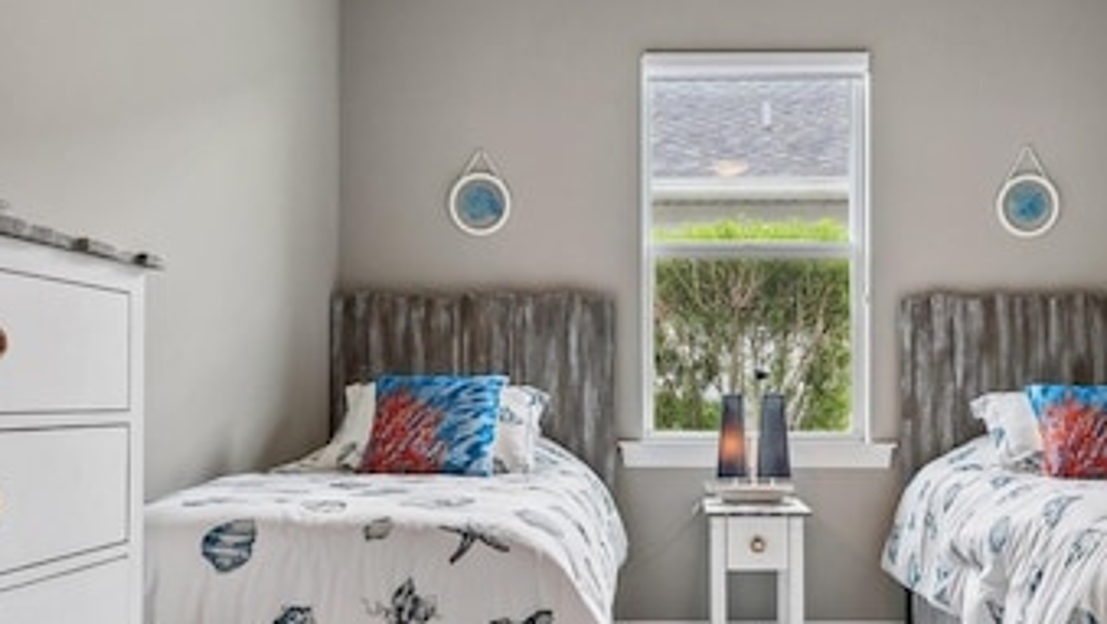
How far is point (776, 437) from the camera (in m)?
3.562
